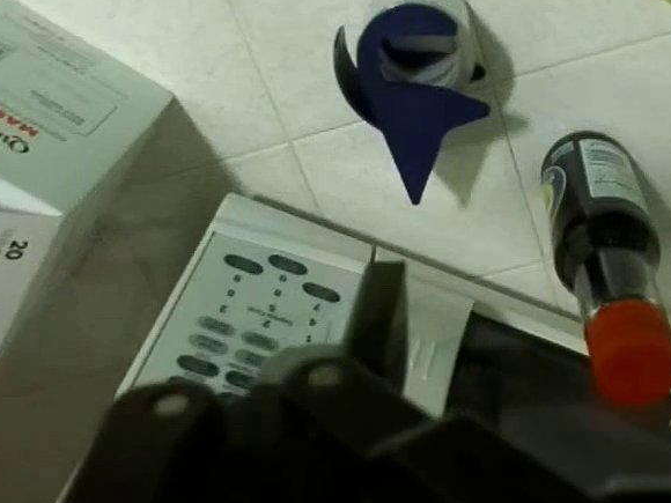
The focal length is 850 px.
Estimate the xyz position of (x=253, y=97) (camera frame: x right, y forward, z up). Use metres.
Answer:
(-0.041, 0.450, 0.080)

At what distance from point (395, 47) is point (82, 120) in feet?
0.46

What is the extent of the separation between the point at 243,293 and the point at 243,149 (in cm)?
10.6

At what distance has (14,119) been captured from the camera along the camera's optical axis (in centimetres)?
37.0

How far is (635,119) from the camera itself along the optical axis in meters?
0.43

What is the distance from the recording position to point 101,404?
22.70 inches

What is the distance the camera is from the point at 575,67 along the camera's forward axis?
1.368 ft

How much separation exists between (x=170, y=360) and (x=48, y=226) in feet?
0.23

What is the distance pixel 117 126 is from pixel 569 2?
0.22 meters

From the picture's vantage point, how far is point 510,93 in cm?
42.9

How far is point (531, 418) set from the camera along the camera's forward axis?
0.40 metres

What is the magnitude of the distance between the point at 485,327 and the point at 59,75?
23.8cm

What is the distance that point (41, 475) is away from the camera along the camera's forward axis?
618 millimetres

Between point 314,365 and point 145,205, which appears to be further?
point 145,205

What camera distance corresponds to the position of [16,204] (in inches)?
13.54

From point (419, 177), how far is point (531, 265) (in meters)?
0.12

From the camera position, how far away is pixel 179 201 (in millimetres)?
489

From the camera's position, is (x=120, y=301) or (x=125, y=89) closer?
(x=125, y=89)

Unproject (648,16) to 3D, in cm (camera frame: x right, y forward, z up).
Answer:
(15.4, 39.8, 11.7)

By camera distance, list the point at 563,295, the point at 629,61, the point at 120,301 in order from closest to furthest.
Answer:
1. the point at 629,61
2. the point at 563,295
3. the point at 120,301

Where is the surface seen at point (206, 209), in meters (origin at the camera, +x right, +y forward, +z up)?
(-0.070, 0.489, 0.024)

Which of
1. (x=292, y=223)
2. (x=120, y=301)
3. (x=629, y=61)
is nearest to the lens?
(x=629, y=61)

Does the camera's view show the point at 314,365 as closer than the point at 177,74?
Yes
